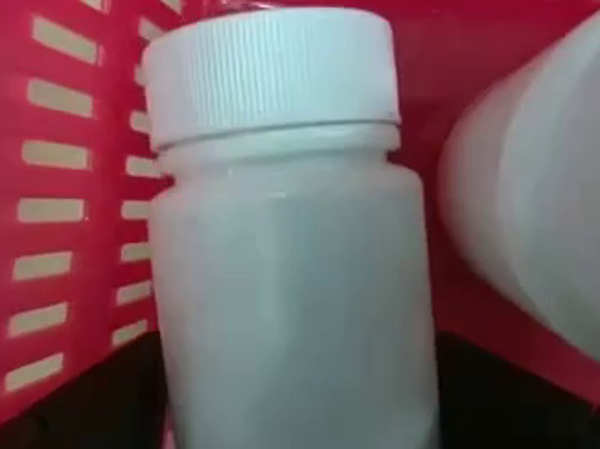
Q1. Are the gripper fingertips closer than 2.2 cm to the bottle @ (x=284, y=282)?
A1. No.

